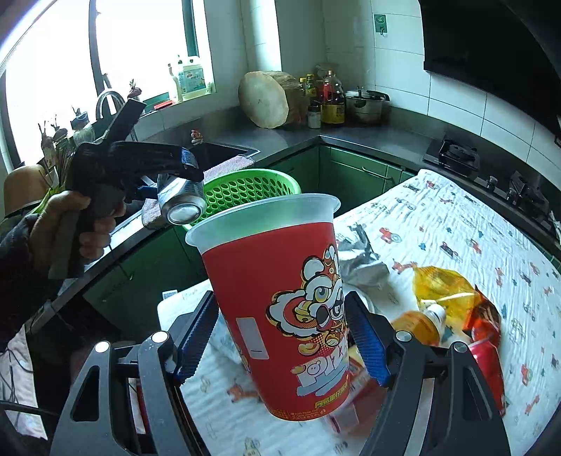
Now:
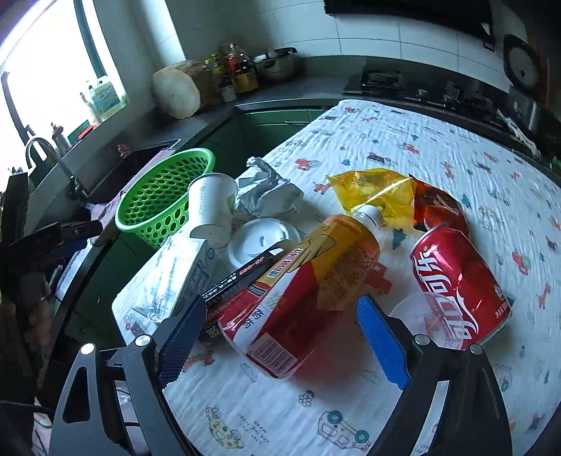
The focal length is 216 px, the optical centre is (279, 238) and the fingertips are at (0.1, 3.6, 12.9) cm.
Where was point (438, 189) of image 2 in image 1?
[488, 301]
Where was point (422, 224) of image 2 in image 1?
[470, 331]
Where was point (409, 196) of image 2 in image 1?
[469, 305]
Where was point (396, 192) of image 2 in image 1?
[461, 299]
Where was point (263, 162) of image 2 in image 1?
[361, 230]
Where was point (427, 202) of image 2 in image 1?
[479, 313]
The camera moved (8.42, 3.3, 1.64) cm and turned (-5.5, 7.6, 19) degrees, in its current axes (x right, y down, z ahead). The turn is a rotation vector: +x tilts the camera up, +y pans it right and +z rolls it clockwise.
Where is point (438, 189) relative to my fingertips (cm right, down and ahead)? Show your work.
In image 1: (488, 301)
Lens distortion: too large to triangulate
Depth ≈ 20.4 cm
Right of the camera ≈ 19.1 cm
Down from the camera ≈ -5.9 cm
From the fingertips = (right, down, depth) − fingertips = (19.1, -5.9, 20.4) − (0.1, 3.6, 12.9) = (19.0, -9.5, 7.5) cm
Between the fingers? no
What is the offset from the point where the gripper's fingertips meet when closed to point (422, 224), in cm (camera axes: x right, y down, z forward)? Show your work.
In image 1: (470, 331)
Lens distortion: too large to triangulate
Depth ≈ 19.8 cm
Right of the camera ≈ 15.6 cm
Down from the camera ≈ -1.6 cm
From the fingertips = (right, down, depth) − fingertips = (15.6, -1.6, 19.8) − (0.1, 3.6, 12.9) = (15.5, -5.2, 6.9) cm
Between the fingers? no
